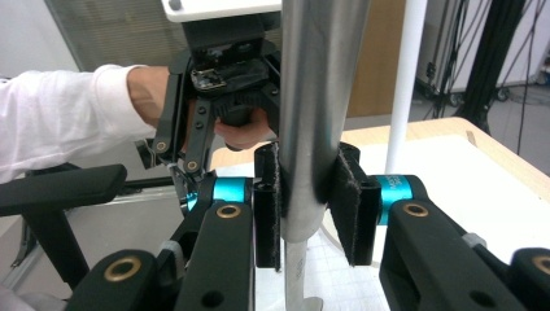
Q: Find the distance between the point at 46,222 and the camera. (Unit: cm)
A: 46.4cm.
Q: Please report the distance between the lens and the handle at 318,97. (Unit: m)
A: 0.072m.
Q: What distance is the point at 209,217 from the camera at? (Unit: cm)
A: 6.7cm.
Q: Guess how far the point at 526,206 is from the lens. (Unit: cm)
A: 40.8cm.
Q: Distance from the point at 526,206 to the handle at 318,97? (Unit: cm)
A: 49.7cm.
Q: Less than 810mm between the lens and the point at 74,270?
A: Yes.
